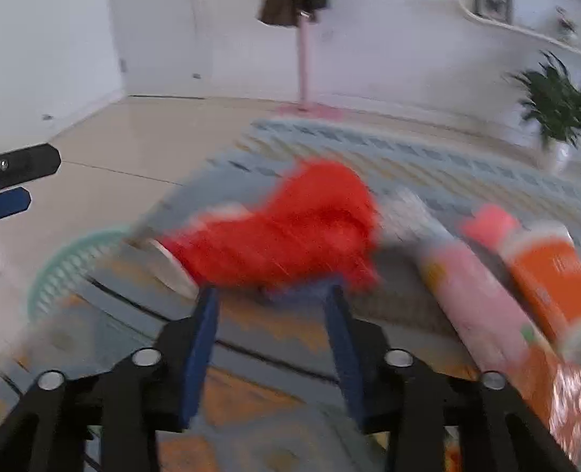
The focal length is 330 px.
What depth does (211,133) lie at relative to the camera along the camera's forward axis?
1.453 m

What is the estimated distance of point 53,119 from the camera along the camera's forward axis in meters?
1.605

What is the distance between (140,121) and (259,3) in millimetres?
942

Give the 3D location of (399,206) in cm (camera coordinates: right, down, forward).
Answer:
(9.9, -2.6, 28.5)

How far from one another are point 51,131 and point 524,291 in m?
2.333

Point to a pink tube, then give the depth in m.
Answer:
(472, 292), 0.208 m

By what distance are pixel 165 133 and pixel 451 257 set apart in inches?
61.41

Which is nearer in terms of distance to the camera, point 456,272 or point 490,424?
point 490,424

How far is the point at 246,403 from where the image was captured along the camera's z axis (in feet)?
0.650

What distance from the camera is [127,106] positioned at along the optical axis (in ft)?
6.299

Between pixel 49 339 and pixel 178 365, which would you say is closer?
pixel 178 365

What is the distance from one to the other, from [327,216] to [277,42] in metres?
1.635

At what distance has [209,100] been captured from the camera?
6.005 ft

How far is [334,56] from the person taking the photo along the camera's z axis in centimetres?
149.1

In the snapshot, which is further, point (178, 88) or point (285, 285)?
point (178, 88)

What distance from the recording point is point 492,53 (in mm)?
1165

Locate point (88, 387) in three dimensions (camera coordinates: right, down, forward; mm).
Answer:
(-51, 40, 67)

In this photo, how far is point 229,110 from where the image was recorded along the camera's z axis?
1682 mm
